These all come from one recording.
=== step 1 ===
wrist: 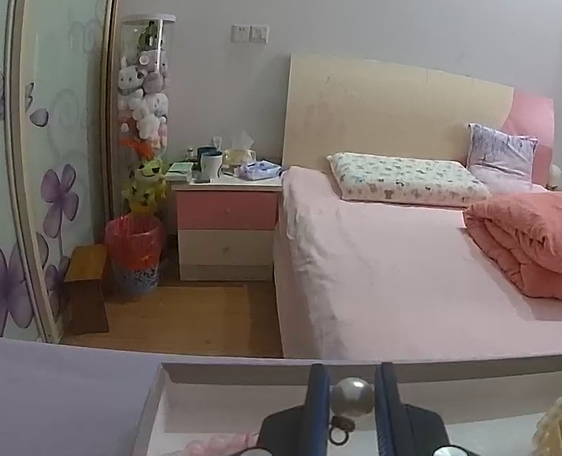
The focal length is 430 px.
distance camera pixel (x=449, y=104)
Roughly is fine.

1.97 m.

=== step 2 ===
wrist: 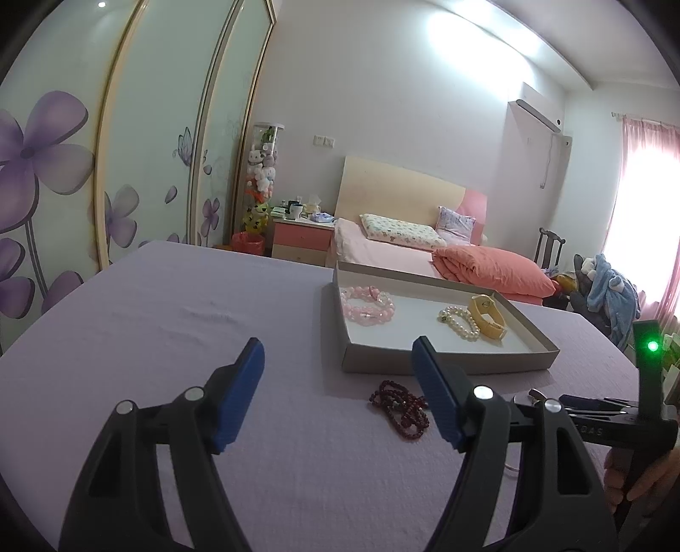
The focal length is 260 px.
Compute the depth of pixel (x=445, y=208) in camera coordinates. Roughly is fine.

2.16 m.

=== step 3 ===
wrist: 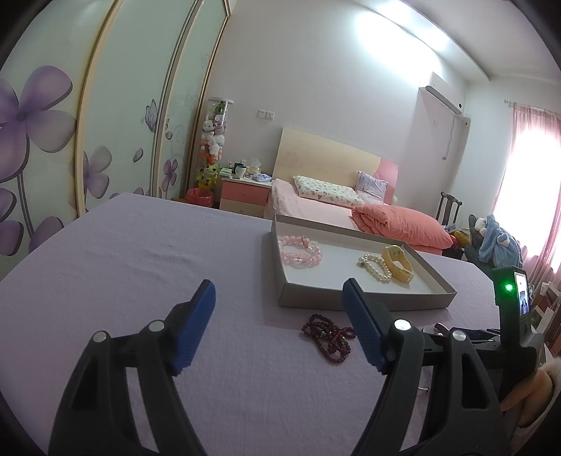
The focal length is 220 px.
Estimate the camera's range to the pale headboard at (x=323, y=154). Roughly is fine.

2.14 m.

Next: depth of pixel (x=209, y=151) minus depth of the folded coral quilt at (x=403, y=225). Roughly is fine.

0.66 m.

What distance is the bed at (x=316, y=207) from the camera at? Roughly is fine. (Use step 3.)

1.69 m.

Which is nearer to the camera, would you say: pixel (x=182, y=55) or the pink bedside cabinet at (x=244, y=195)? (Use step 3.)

Pixel (x=182, y=55).

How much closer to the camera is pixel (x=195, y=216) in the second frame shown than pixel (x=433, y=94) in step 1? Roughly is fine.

0.66 m.

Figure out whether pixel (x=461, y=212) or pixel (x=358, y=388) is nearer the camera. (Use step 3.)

Pixel (x=358, y=388).

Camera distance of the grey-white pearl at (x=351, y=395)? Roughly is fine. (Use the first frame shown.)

0.12 m.

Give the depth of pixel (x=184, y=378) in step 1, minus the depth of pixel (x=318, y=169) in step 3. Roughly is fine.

-1.95 m.

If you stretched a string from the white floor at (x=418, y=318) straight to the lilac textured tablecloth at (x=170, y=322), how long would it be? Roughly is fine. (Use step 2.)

0.32 m.

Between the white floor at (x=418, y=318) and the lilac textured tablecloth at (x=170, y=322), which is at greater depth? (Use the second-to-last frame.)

The white floor.

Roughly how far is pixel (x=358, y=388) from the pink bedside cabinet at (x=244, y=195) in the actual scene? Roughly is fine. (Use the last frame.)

1.89 m.

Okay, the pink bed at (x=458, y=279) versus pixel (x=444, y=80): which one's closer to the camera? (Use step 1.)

The pink bed at (x=458, y=279).

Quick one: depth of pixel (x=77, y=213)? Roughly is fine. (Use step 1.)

1.70 m.

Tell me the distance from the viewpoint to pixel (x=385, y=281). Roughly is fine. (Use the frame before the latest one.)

0.42 m.

